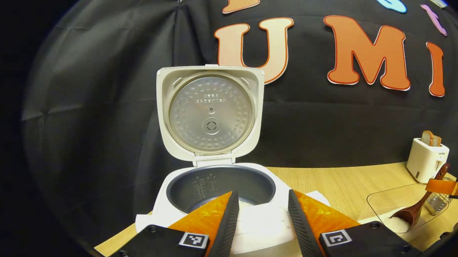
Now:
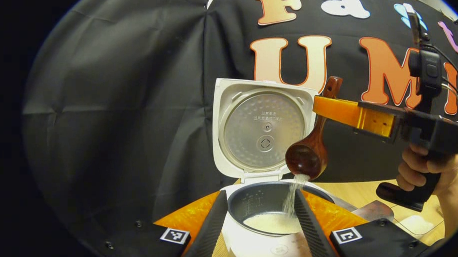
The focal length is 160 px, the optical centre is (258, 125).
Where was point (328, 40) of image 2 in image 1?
[289, 21]
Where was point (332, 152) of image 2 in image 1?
[301, 136]
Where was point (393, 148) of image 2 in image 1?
[370, 131]
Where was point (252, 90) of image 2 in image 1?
[192, 75]
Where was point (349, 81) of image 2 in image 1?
[313, 61]
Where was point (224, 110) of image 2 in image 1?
[168, 96]
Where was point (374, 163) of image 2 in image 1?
[350, 147]
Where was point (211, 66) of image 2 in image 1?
[180, 57]
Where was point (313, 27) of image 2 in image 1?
[277, 10]
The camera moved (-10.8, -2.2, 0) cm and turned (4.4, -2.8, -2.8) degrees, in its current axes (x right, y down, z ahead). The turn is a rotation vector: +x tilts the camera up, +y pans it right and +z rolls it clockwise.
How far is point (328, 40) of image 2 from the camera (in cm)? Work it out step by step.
Match in image 1: (289, 21)
Lens distortion: too large to triangulate
Depth: about 50.1 cm
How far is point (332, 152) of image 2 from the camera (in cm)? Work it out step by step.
Match in image 1: (301, 136)
Lens distortion: too large to triangulate
Depth: about 59.2 cm
